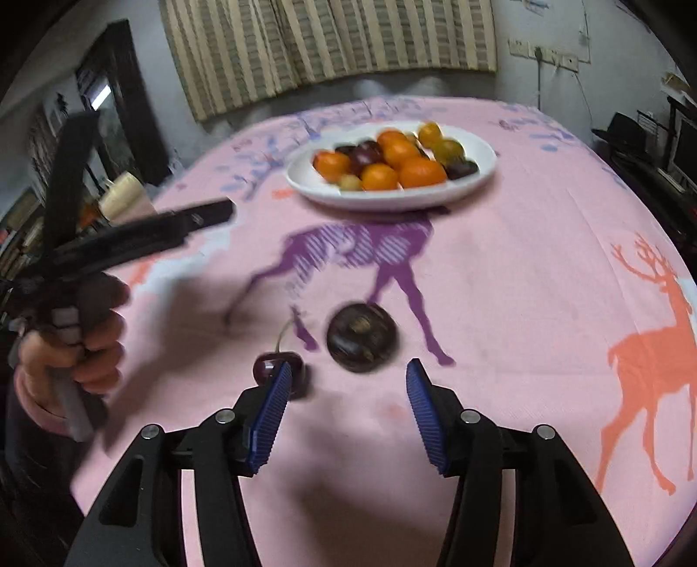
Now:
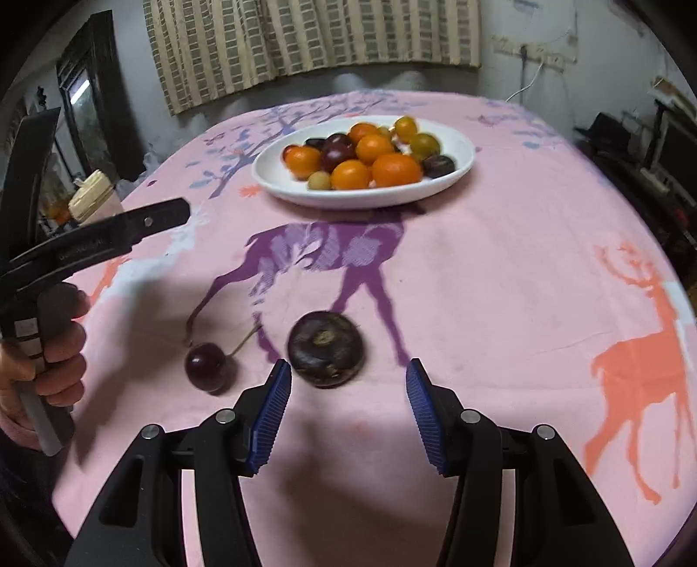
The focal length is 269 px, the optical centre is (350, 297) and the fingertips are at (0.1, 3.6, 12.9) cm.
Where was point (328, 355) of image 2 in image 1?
[364, 341]
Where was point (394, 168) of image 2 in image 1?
[420, 172]
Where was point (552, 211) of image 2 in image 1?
[570, 211]
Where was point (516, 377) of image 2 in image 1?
[537, 364]
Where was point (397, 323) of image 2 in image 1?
[427, 314]
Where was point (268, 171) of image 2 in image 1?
[300, 175]
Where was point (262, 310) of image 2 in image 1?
[300, 303]
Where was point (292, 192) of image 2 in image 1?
[324, 194]
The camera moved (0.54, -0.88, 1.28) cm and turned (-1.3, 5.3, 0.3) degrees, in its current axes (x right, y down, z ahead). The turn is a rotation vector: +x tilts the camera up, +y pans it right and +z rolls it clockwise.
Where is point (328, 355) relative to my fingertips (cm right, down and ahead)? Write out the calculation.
Match in image 1: (364, 341)
Lens distortion: small
Without the rotation = (364, 341) rotated by (1.3, -5.3, -0.3) degrees = (339, 335)
Shift in y = 335 - 355 = -20 px
Pixels from centre = 335 - 297 = 38 px
Depth = (focal length * move down - pixels from centre * move ahead) / shift = (269 * (-0.88) - 38 * 1.28) / (-20) = (-236.72 - 48.64) / (-20) = -285.36 / (-20) = 14.3 cm
Right of the camera = (x - centre x) * depth / focal length = (328 - 350) * 14.3 / 269 = -1.2 cm
Down from the camera = (y - centre y) * depth / focal length = (355 - 297) * 14.3 / 269 = 3.1 cm
Offset = (right, down, depth) - fingertips = (-1.2, 3.1, 14.3) - (0.1, 3.6, 12.9) = (-1.3, -0.5, 1.4) cm
If I closed now, would that point be between the fingertips? maybe
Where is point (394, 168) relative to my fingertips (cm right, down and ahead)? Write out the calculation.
Match in image 1: (420, 172)
Lens distortion: too large to triangulate
Depth by eye: about 20.9 cm
Right of the camera: about 3.8 cm
Down from the camera: about -11.0 cm
Offset = (right, down, depth) - fingertips = (3.8, -11.0, 20.9) - (0.1, 3.6, 12.9) = (3.7, -14.6, 8.0) cm
If I closed now, would that point be between the fingertips? no
